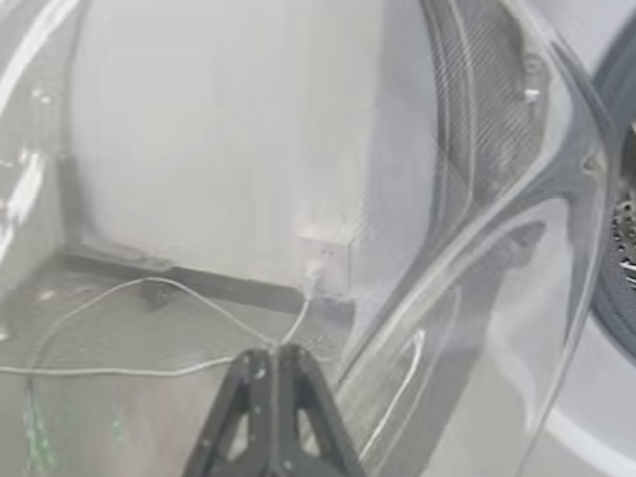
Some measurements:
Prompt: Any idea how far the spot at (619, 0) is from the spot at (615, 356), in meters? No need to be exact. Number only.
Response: 0.24

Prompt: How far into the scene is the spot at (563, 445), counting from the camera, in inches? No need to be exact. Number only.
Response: 21

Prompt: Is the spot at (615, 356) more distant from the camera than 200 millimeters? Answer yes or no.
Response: yes

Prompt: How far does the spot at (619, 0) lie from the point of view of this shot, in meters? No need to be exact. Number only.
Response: 0.44

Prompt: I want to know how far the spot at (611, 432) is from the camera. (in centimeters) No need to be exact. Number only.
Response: 53

